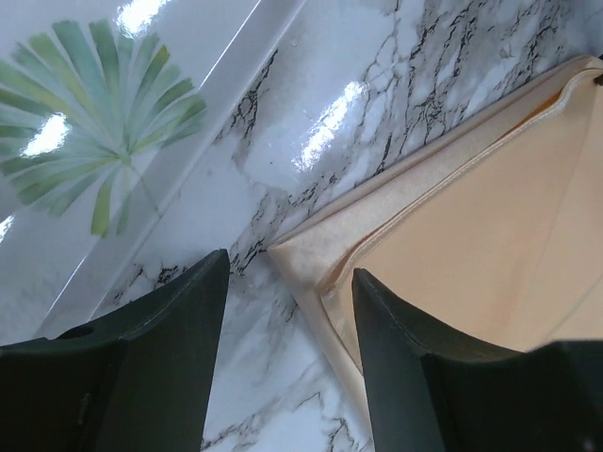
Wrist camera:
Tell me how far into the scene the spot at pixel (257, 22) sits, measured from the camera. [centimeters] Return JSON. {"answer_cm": 13.9}
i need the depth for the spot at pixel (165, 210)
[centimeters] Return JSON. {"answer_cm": 14.7}
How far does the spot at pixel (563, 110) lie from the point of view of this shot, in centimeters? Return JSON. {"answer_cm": 21.1}
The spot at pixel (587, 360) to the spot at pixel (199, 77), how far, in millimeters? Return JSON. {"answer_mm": 138}
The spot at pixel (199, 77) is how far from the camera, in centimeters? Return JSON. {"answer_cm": 13.5}
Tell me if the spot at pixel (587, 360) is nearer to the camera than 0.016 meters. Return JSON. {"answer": false}
